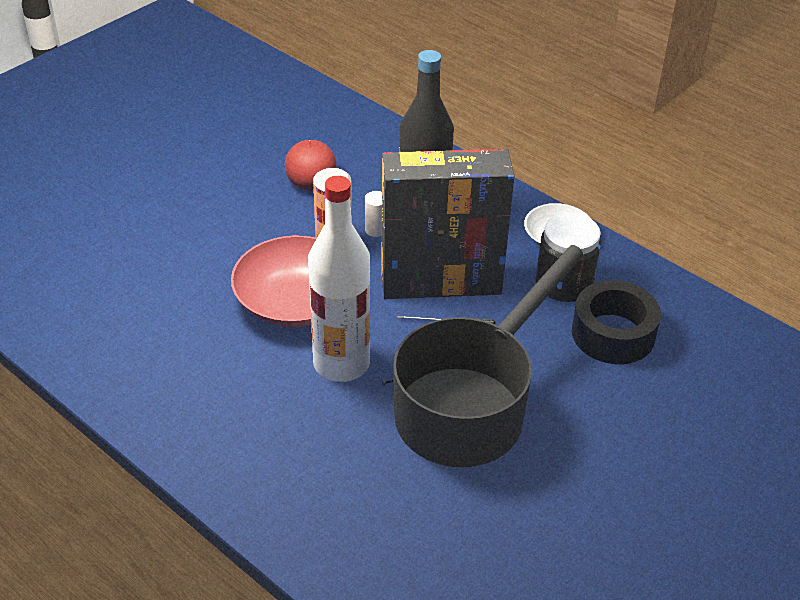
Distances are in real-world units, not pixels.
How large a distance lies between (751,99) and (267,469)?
211.2 centimetres

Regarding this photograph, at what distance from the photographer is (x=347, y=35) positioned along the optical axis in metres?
3.318

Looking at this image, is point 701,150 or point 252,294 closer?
point 252,294

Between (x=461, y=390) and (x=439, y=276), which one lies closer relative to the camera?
(x=461, y=390)

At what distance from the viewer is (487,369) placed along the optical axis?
157.5 cm

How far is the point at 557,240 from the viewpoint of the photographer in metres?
1.629

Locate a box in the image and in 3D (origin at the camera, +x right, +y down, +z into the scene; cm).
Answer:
(445, 222), at (6.1, -10.4, 159.8)

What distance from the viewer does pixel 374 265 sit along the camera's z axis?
1740mm

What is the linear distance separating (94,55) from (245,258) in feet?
2.186

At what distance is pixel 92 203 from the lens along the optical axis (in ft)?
6.006

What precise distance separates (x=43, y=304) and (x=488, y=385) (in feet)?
2.069

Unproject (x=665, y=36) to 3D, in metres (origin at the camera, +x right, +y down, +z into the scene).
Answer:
(0.646, -0.642, 2.913)

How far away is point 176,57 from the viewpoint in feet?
6.983

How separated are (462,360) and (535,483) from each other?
204mm

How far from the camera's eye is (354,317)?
150.0 cm

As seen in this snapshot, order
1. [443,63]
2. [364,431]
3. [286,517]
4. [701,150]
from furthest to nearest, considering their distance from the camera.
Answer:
1. [443,63]
2. [701,150]
3. [364,431]
4. [286,517]

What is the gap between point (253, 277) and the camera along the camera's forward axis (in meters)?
1.693

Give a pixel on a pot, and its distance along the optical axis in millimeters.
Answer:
(468, 381), 1574 millimeters

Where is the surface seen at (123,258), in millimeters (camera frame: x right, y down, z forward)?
(-402, -60, 1741)
